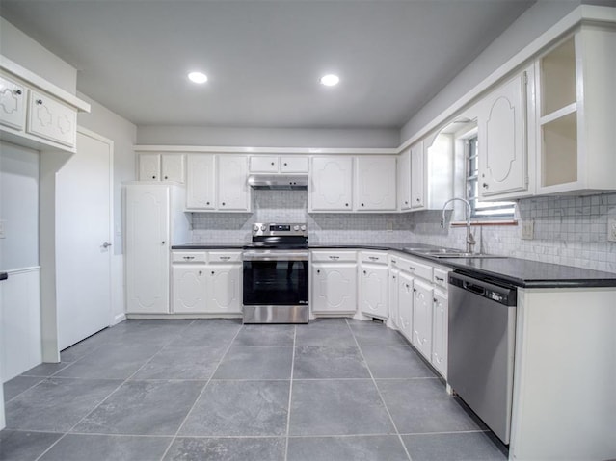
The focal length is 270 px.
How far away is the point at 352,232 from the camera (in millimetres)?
3835

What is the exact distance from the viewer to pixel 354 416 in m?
1.60

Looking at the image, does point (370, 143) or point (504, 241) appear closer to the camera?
point (504, 241)

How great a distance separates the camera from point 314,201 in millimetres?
3557

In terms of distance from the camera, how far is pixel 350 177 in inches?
141

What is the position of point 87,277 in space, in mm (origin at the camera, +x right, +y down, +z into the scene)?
(-2198, 471, 2692)

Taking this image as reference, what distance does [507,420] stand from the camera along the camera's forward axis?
4.16 feet

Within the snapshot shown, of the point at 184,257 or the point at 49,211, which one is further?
the point at 184,257

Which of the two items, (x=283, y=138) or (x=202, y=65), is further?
(x=283, y=138)

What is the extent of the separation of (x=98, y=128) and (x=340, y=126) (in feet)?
9.27

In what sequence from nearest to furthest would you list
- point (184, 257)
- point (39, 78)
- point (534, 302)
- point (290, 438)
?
point (534, 302)
point (290, 438)
point (39, 78)
point (184, 257)

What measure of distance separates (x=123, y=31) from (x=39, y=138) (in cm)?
95

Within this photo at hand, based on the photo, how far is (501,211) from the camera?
216cm

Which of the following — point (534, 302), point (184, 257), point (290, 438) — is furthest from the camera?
point (184, 257)

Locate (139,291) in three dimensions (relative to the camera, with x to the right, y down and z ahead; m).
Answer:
(-2.00, 0.72, 3.21)

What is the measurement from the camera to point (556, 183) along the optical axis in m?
1.45

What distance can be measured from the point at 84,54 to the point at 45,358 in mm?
2484

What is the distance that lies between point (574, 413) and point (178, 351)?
2670mm

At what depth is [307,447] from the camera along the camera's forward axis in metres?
1.38

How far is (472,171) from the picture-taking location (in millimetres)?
2641

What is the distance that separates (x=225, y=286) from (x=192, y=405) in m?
1.66

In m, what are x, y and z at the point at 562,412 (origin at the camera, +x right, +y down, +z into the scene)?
(1.16, 0.83, 1.23)

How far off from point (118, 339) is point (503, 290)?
326cm
